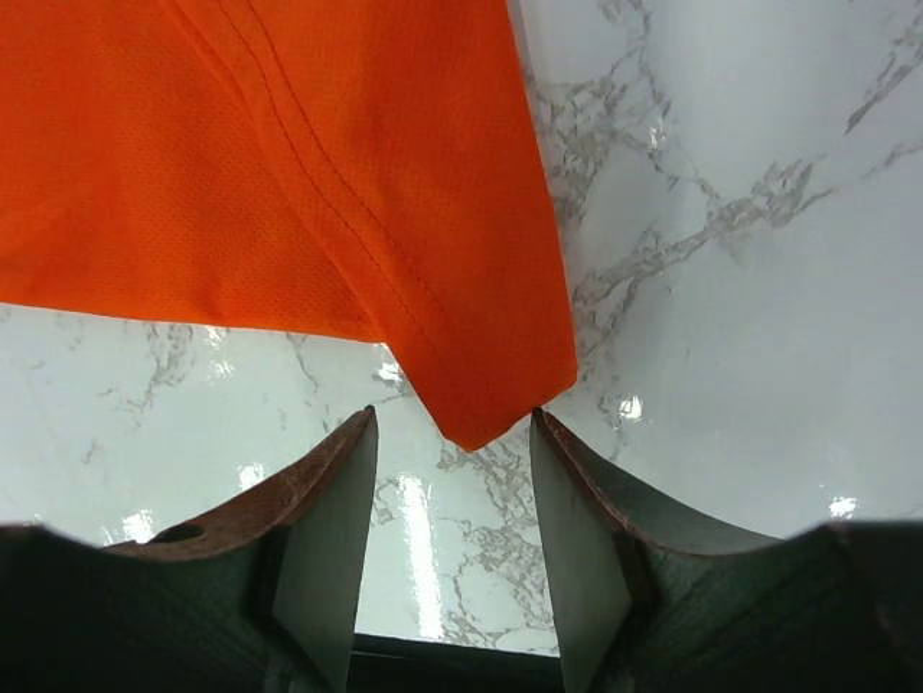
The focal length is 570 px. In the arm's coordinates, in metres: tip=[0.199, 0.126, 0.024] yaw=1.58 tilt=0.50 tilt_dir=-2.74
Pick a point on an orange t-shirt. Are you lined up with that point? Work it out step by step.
Orange t-shirt: pixel (319, 166)
Where the gripper would land: (451, 426)
Offset right in the image ≈ -0.029 m
Offset up in the image ≈ 0.065 m
Image right, in the arm's axes = (cos(yaw), sin(yaw)) = (cos(1.58), sin(1.58)) = (-0.009, 1.000)
Image up, in the arm's axes = (-sin(yaw), cos(yaw)) = (-1.000, -0.009)
Move = offset right × image right + offset up × image up = -0.029 × (-0.009, 1.000) + 0.065 × (-1.000, -0.009) = (-0.065, -0.030) m
Target = tip + move = (0.199, 0.126) + (-0.065, -0.030) = (0.134, 0.096) m
Distance to move = √((-0.065)² + (-0.030)²) = 0.072 m
Lined up (within 0.02 m)? 0.072 ≥ 0.02, so no
